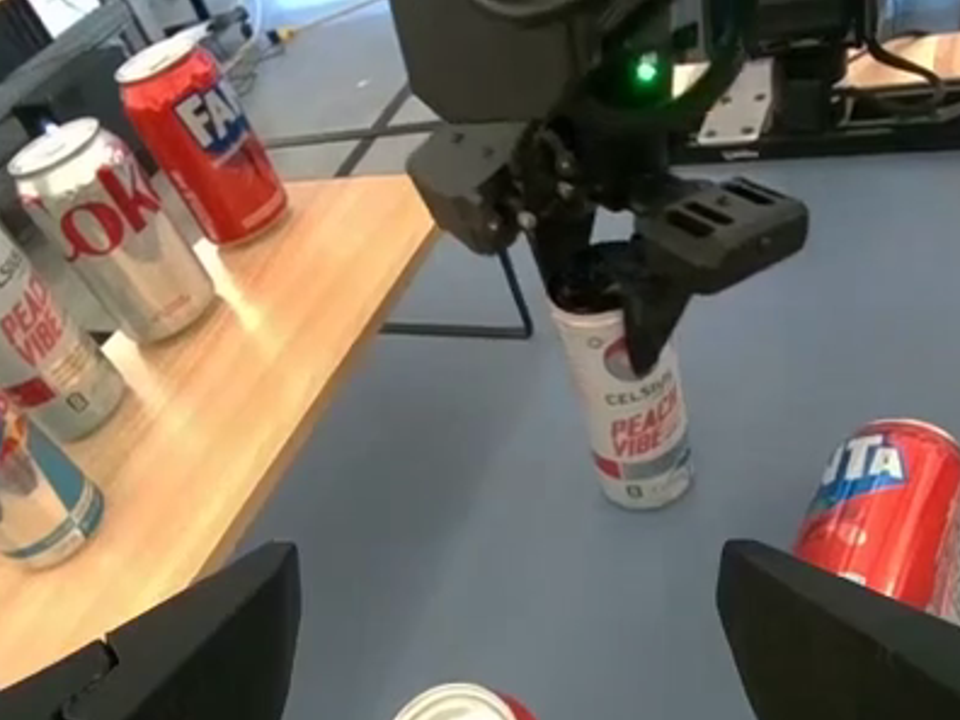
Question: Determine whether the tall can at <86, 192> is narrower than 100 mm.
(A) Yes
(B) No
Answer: (A)

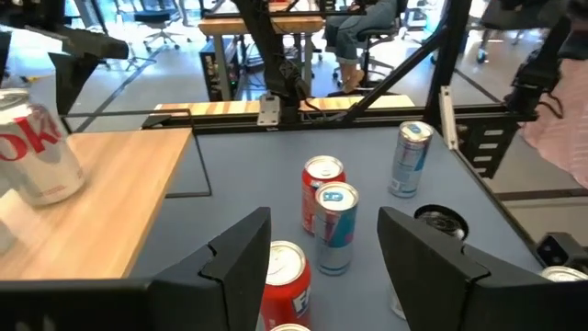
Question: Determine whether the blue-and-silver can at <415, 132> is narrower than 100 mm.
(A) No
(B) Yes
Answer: (B)

